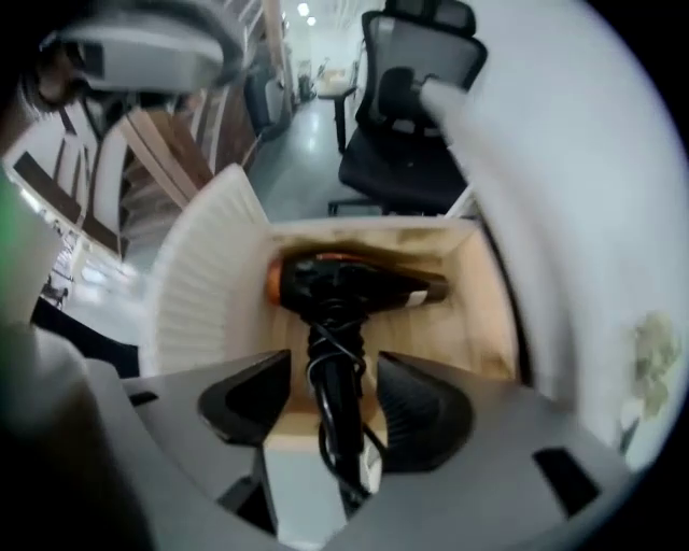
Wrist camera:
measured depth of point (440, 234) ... 19.2 cm.
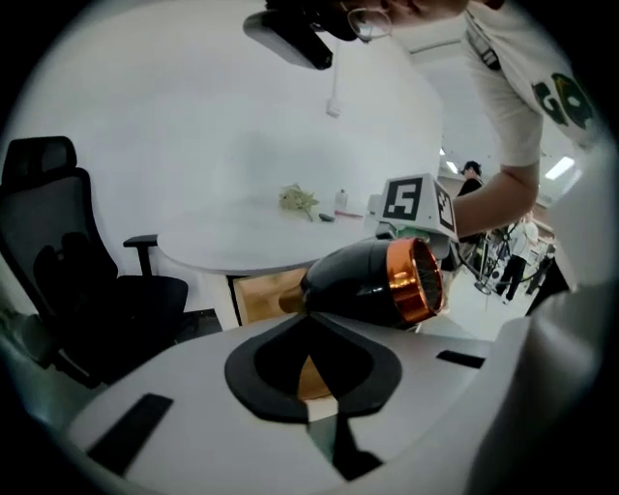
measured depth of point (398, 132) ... 93.7 cm.
